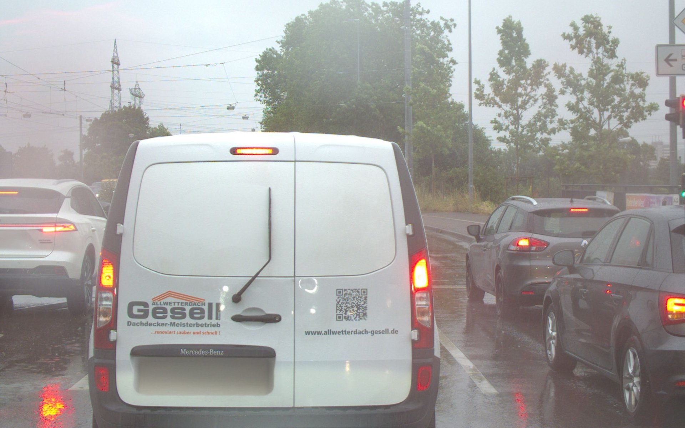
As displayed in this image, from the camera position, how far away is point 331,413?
18.9 ft

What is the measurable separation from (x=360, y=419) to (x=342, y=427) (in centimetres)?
12

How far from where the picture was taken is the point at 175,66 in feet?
18.9

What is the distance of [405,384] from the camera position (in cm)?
582

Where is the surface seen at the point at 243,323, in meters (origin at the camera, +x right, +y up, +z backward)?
(-0.46, -0.54, -5.77)

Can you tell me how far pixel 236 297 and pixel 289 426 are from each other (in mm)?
659

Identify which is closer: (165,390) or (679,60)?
(165,390)

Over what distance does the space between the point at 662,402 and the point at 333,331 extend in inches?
102

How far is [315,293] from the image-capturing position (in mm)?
5766

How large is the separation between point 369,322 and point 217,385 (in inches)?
30.4

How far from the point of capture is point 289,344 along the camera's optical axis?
576 centimetres

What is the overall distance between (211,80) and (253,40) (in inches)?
11.1

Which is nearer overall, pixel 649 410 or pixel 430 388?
pixel 430 388

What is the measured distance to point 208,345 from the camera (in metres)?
5.75

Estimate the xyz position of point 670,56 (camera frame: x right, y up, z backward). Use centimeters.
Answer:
(619, 286, -2294)

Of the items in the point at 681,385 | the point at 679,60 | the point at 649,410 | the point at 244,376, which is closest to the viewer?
the point at 244,376

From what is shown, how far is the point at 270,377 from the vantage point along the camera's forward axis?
577 centimetres

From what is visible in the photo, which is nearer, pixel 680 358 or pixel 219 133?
pixel 219 133

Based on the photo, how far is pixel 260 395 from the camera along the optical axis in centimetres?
574

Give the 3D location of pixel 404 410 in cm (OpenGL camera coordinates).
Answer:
(30, -95, -580)

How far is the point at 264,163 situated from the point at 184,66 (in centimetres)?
76

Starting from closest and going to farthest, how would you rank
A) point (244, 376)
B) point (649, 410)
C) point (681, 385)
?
point (244, 376)
point (681, 385)
point (649, 410)

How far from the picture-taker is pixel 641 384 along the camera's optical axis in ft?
24.8
